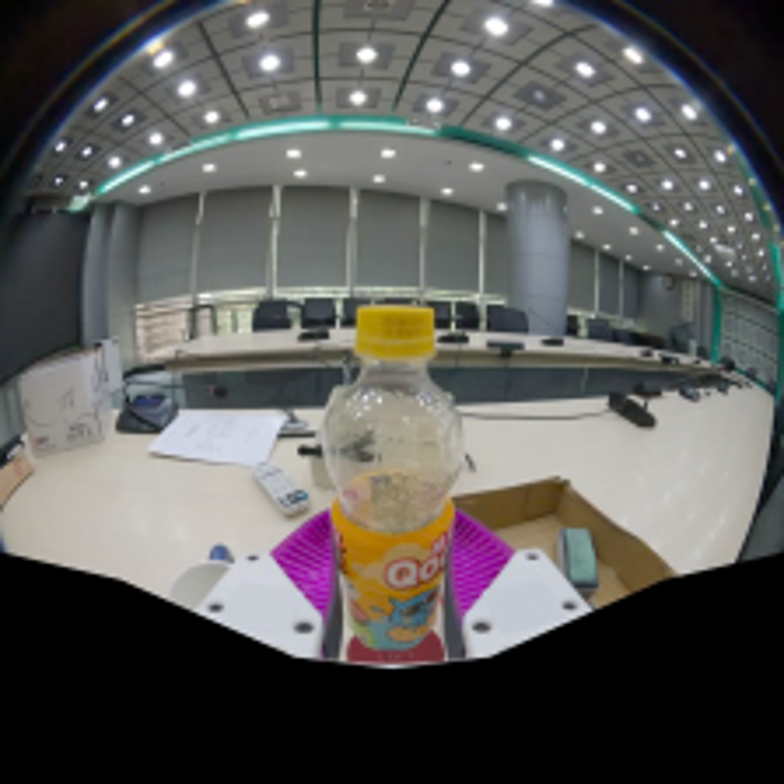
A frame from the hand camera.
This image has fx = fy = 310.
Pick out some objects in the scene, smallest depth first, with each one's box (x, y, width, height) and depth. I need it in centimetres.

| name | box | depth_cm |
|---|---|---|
| white cup | [168, 560, 63, 49] | 18.4 |
| brown cardboard box | [455, 480, 221, 129] | 38.6 |
| white remote control | [252, 462, 60, 52] | 41.7 |
| white paper sheet | [150, 410, 137, 56] | 58.5 |
| black office chair | [588, 318, 24, 25] | 307.9 |
| black office chair | [490, 308, 38, 24] | 326.8 |
| black office chair | [252, 301, 38, 31] | 410.3 |
| black office chair | [301, 298, 35, 31] | 457.2 |
| black office chair | [340, 298, 31, 31] | 490.0 |
| black office chair | [427, 301, 25, 28] | 544.1 |
| black office chair | [455, 301, 25, 31] | 566.0 |

